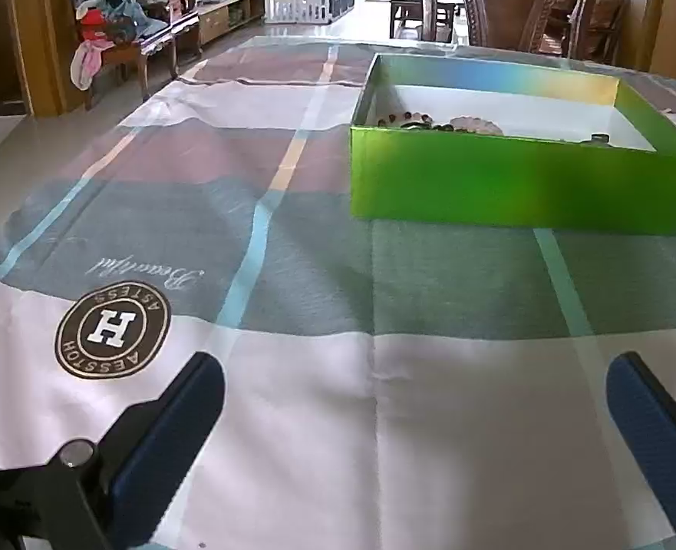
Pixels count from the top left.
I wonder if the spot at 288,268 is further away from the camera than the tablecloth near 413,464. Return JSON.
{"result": true}
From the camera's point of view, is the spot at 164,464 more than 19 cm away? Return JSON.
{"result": false}
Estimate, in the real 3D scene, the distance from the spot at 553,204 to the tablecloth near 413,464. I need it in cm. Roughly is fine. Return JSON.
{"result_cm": 21}
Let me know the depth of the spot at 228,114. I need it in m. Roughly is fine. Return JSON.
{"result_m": 0.51}
